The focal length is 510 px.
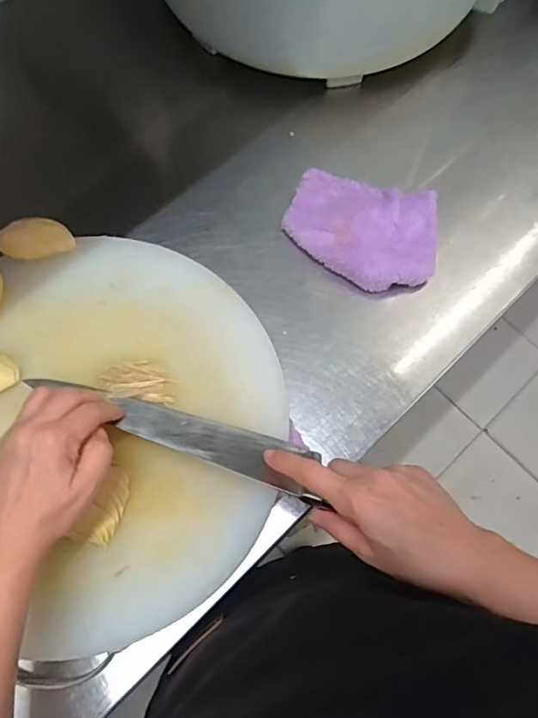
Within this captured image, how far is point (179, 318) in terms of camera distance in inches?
18.99

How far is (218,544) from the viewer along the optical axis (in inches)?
16.39

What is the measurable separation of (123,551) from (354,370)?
262 mm

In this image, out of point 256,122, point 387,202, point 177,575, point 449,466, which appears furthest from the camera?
point 449,466

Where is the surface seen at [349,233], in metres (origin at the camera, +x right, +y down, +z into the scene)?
(0.079, -0.124, 0.514)

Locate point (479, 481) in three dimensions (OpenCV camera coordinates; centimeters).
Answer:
(52.7, 30.8, 128.3)

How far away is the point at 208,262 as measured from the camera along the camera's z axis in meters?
0.522

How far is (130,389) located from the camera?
0.442 meters

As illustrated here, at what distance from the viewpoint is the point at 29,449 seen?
1.096ft

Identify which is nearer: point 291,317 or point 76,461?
point 76,461

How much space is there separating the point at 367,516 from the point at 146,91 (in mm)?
656

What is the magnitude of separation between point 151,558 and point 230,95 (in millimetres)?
584

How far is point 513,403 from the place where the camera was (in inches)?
52.70

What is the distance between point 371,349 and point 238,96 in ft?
1.334

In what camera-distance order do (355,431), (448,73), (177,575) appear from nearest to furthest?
(177,575), (355,431), (448,73)

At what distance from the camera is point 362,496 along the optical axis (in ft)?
1.118

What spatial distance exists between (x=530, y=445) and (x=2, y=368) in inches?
49.69

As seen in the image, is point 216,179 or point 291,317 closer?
point 291,317

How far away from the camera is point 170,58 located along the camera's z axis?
26.64 inches

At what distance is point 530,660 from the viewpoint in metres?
0.211

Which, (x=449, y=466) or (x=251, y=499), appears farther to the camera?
(x=449, y=466)

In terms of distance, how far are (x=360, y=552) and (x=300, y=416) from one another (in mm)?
150

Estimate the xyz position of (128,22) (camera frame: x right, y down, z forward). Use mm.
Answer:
(-177, -421, 655)
